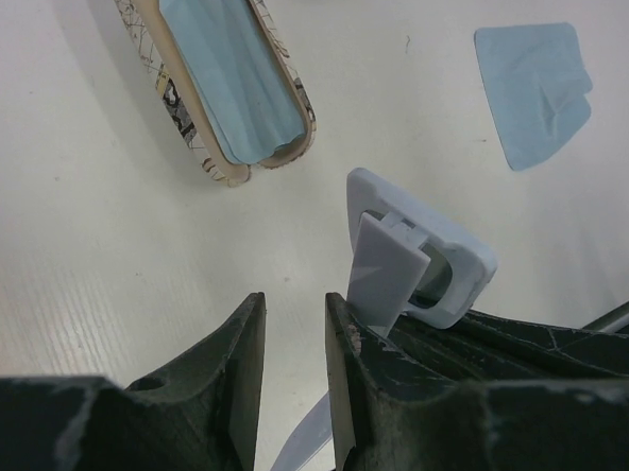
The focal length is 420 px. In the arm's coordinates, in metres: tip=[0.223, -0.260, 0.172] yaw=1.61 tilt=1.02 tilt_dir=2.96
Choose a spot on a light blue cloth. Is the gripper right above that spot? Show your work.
Light blue cloth: at (534, 76)
Spot straight below the gripper: (224, 296)
Gap right in the image ≈ 0.300 m
Gap up in the image ≈ 0.210 m
Image right, in the arm's axes = (cos(yaw), sin(yaw)) = (cos(1.61), sin(1.61)) = (-0.039, 0.999)
Image up, in the arm's axes = (-sin(yaw), cos(yaw)) = (-0.999, -0.039)
Move = gap right · image right + gap up · image up = 0.300 · (-0.039, 0.999) + 0.210 · (-0.999, -0.039) = (-0.221, 0.292) m
Goal = tip + move = (0.223, -0.260) + (-0.221, 0.292) = (0.002, 0.032) m
Distance to move = √((-0.221)² + 0.292²) = 0.366 m
Lined up (within 0.02 m)? 0.366 ≥ 0.02, so no
